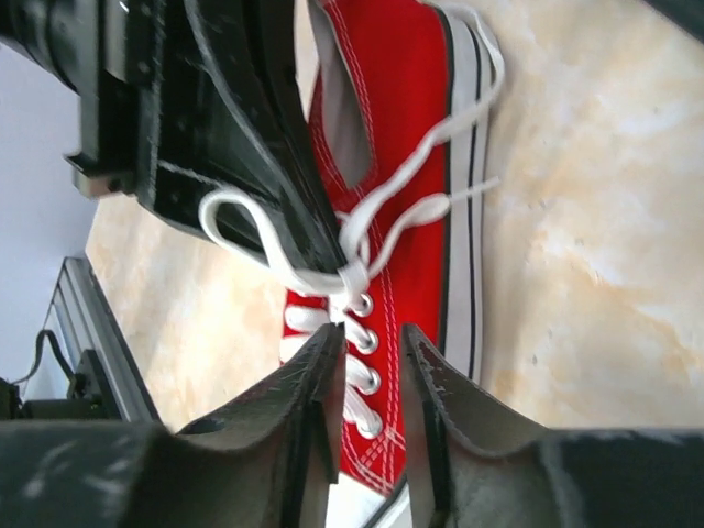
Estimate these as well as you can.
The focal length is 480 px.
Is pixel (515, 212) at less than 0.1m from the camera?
no
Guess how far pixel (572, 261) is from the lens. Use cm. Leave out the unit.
17
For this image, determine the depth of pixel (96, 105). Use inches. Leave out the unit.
7
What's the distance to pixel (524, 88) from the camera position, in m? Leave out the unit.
0.20
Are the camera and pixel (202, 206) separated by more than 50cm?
no
